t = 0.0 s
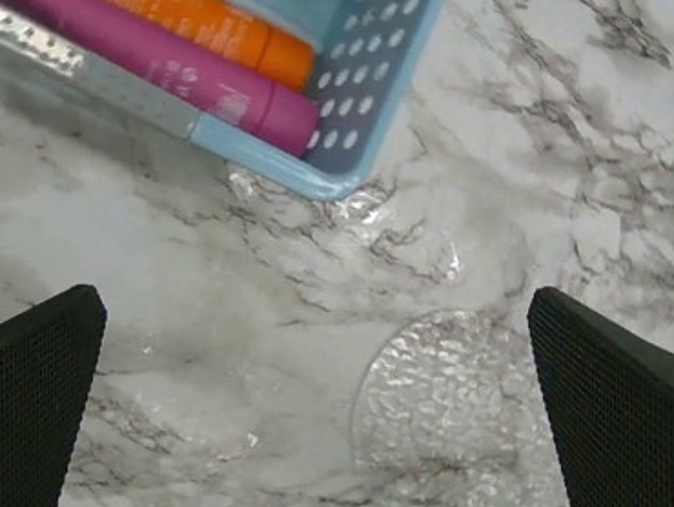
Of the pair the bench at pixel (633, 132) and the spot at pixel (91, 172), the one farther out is the bench at pixel (633, 132).
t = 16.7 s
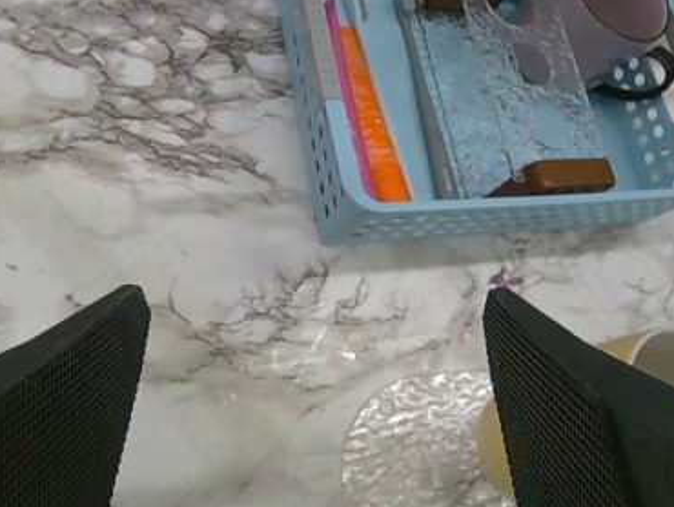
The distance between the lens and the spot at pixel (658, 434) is seven centimetres.
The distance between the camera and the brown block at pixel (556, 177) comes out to forty-two centimetres.
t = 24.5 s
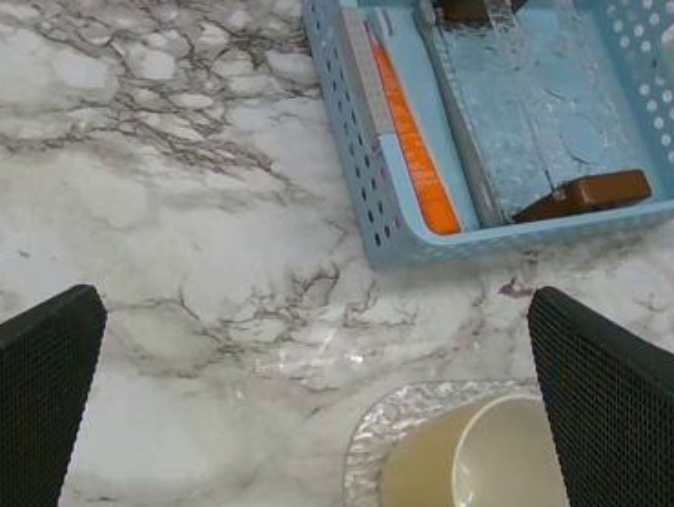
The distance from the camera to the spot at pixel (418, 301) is forty-five centimetres.
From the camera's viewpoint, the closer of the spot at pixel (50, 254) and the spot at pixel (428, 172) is the spot at pixel (50, 254).
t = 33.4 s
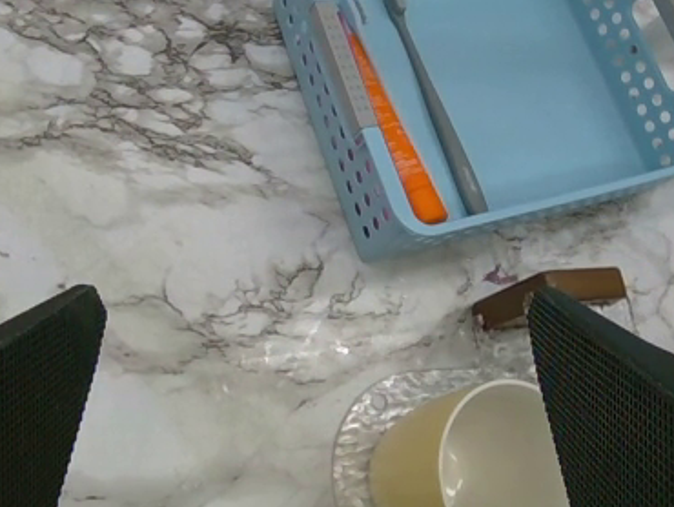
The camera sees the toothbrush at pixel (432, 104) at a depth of forty-nine centimetres.
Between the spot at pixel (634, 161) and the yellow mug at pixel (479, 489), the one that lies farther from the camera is the spot at pixel (634, 161).
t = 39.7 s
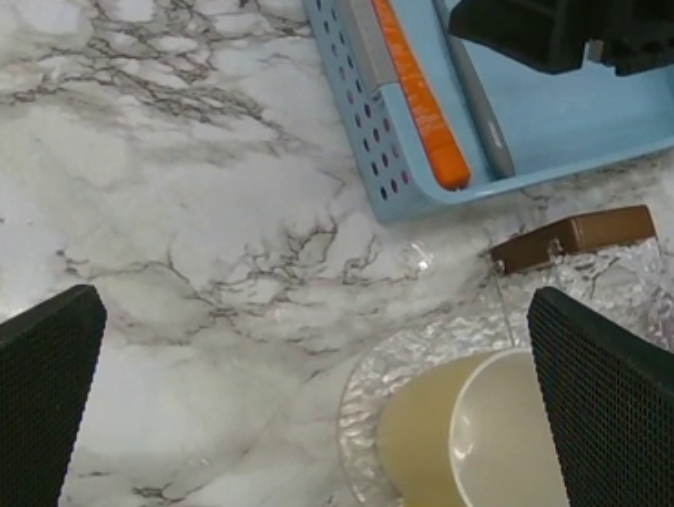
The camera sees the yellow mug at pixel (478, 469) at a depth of thirty-eight centimetres.
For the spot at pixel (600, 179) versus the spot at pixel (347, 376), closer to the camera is the spot at pixel (347, 376).
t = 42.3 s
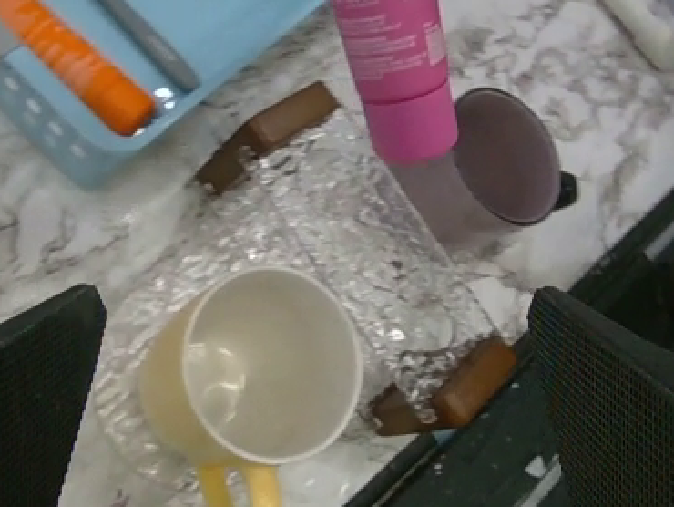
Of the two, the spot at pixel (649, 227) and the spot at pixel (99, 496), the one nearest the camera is the spot at pixel (99, 496).
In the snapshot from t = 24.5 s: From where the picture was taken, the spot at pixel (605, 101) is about fifty-six centimetres away.
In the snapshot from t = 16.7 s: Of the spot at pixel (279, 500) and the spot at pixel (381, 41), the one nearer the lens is the spot at pixel (279, 500).
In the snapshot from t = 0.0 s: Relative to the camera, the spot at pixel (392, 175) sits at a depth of thirty-six centimetres.
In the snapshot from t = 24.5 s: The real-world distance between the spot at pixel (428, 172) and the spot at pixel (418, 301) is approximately eight centimetres.
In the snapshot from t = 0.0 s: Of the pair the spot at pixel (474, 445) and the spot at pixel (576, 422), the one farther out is the spot at pixel (474, 445).
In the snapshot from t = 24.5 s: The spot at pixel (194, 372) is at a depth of thirty-nine centimetres.
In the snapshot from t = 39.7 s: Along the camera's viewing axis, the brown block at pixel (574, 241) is thirty-seven centimetres out.
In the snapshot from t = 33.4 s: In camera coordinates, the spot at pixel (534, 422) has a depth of thirty-five centimetres.
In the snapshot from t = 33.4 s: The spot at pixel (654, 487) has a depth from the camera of nine centimetres.
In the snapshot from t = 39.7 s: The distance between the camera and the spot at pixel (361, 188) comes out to forty-two centimetres.
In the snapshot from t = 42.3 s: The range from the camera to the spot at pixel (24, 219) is thirty-six centimetres.
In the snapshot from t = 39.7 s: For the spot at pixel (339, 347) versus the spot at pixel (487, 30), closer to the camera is the spot at pixel (487, 30).
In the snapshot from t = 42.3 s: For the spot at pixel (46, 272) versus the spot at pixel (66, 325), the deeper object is the spot at pixel (46, 272).
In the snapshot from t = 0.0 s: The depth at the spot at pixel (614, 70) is forty-two centimetres.
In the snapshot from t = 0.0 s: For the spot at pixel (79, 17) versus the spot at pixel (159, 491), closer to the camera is the spot at pixel (79, 17).
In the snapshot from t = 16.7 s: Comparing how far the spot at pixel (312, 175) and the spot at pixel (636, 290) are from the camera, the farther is the spot at pixel (636, 290).
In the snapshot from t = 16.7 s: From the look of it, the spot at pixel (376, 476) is forty-one centimetres from the camera.
